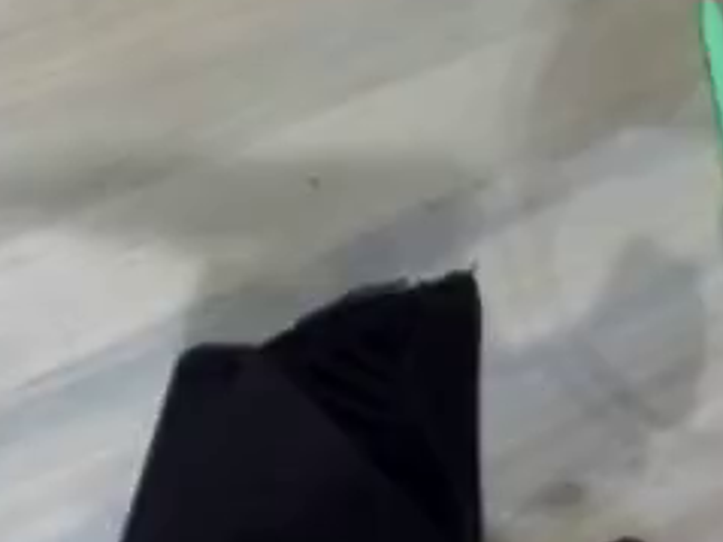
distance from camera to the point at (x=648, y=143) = 42 centimeters
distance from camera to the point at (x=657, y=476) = 42 centimeters
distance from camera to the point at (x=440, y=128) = 41 centimeters
